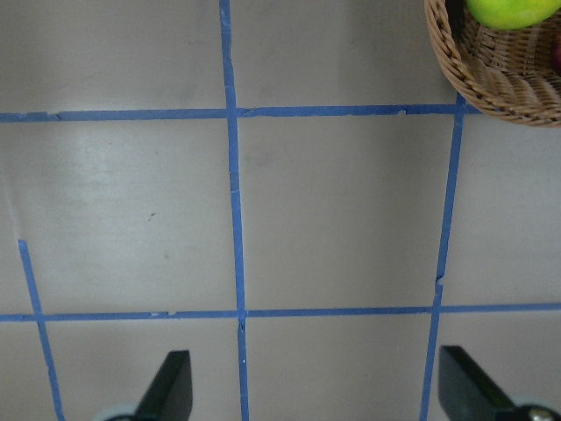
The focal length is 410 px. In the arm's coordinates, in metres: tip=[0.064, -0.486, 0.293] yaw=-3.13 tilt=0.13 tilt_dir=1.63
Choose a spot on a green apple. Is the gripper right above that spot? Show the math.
Green apple: pixel (495, 13)
Going straight down, the gripper lands at: (291, 197)
Offset right in the image ~ 0.170 m
Offset up in the image ~ 0.167 m
Image right, in the arm's axes = (cos(yaw), sin(yaw)) = (cos(-3.13), sin(-3.13)) = (-1.000, -0.012)
Image up, in the arm's axes = (-sin(yaw), cos(yaw)) = (0.012, -1.000)
Move = offset right * image right + offset up * image up = 0.170 * (-1.000, -0.012) + 0.167 * (0.012, -1.000) = (-0.168, -0.169) m
New position = tip + move = (0.064, -0.486) + (-0.168, -0.169) = (-0.104, -0.655) m
Distance to move = sqrt((-0.168)**2 + (-0.169)**2) = 0.238 m
Lined up (within 0.02 m)? 0.238 >= 0.02, so no
